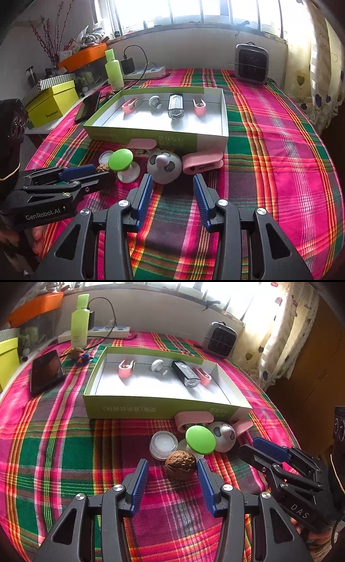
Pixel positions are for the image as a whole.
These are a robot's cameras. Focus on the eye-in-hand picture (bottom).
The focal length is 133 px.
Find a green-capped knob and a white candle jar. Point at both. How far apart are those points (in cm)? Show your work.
Green-capped knob: pixel (200, 439), depth ≈ 12.8 cm
White candle jar: pixel (164, 445), depth ≈ 12.8 cm
Offset across the image ≈ 3.6 cm
Depth offset = 12.8 - 12.8 = 0.0 cm
Distance = √(offset across the image² + depth offset²) = √(3.6² + 0.0²) = 3.6 cm
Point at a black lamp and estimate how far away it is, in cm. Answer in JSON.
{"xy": [185, 373], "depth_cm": 21.5}
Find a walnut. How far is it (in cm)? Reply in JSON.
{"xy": [181, 465], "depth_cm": 10.8}
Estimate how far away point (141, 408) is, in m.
0.142
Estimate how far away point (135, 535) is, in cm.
8.3
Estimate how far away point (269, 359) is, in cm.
45.8
